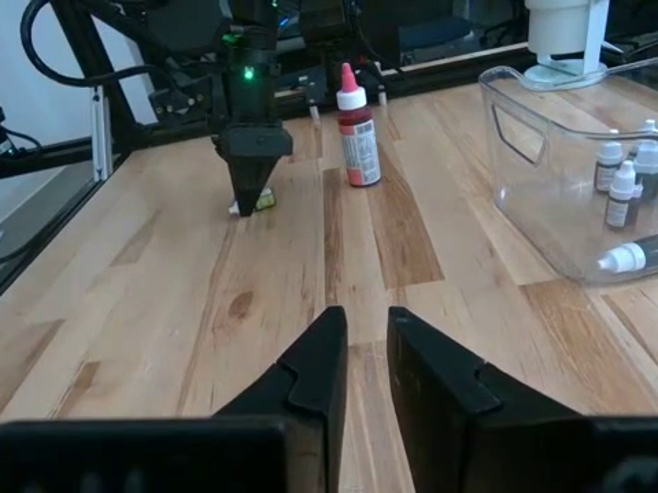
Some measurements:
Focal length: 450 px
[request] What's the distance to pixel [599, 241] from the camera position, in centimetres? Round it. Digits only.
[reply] 31
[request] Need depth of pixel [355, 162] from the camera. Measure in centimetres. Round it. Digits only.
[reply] 45
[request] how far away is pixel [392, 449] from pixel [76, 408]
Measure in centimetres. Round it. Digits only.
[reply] 21
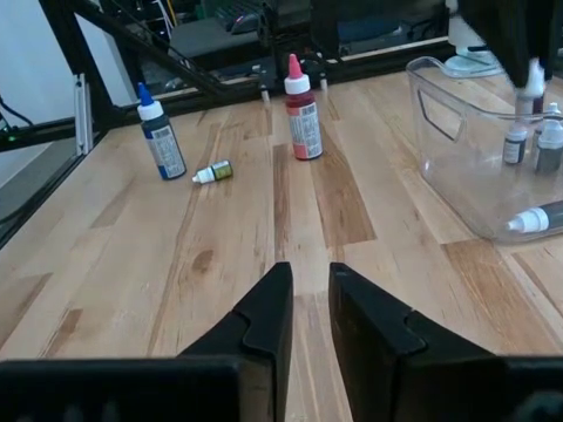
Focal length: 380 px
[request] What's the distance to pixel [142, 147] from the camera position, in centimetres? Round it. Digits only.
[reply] 62
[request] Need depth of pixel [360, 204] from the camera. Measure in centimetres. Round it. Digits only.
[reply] 37
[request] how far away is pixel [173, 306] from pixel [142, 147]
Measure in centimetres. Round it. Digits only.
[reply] 40
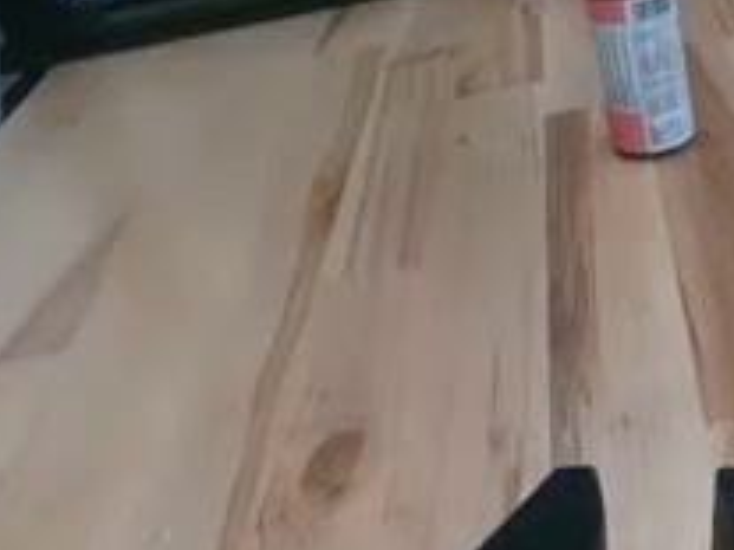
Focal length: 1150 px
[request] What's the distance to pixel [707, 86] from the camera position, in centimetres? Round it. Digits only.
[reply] 50
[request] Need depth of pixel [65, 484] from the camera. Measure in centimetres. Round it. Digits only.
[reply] 38
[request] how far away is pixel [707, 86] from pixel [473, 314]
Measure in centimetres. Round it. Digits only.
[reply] 18
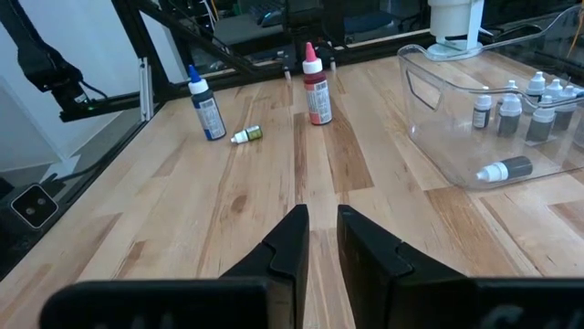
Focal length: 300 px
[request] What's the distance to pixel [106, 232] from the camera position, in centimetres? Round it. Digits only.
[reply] 34
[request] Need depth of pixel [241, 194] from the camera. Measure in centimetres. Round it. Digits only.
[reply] 35
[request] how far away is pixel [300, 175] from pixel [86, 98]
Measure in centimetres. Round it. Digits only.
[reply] 74
